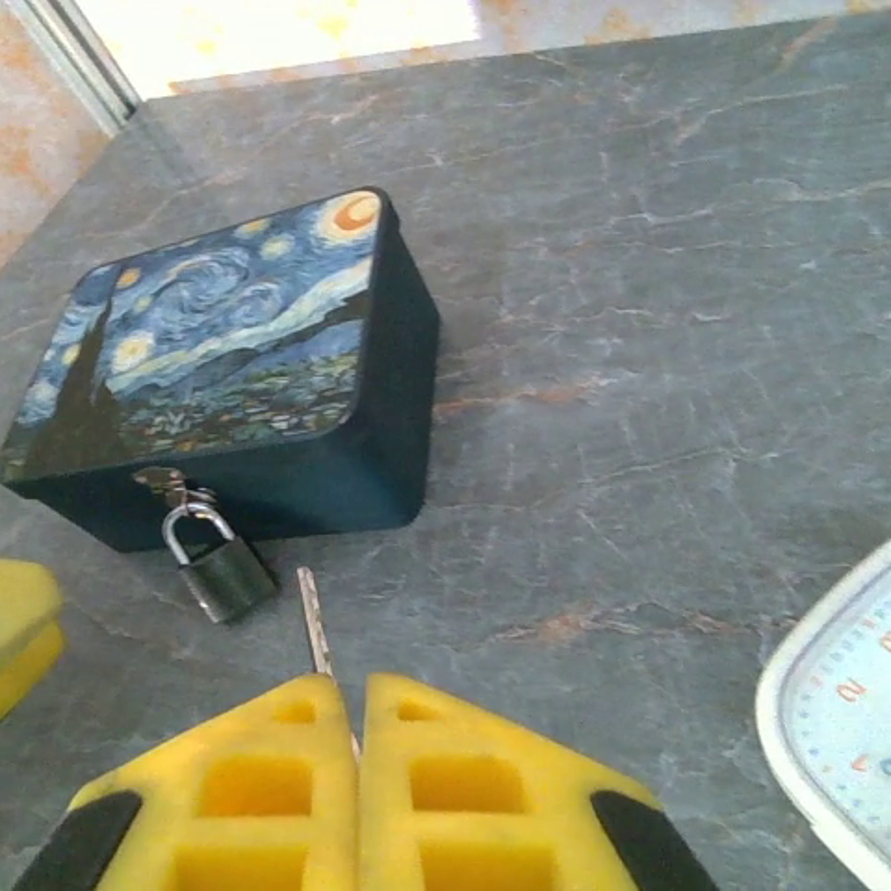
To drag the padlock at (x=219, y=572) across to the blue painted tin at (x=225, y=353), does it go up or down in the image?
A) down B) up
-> B
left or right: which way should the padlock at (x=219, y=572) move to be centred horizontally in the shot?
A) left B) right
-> B
